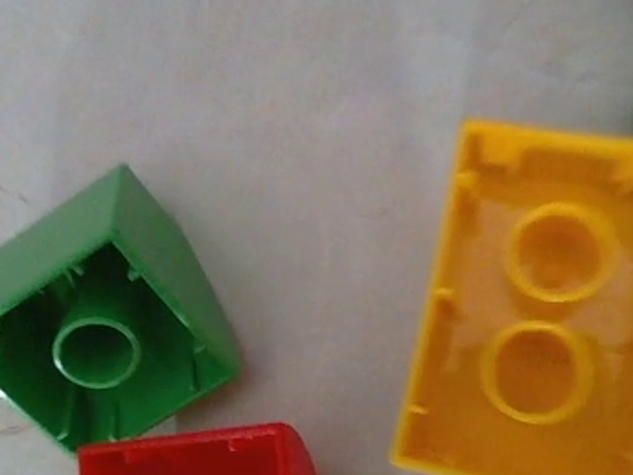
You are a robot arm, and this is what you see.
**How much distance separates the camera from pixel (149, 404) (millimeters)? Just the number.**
115

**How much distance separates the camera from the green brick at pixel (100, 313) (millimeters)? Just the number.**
106

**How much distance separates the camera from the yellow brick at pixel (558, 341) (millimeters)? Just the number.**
92

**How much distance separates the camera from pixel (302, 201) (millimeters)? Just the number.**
128

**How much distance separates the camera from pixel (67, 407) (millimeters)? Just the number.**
115

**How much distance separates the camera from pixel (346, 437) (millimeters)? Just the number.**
117

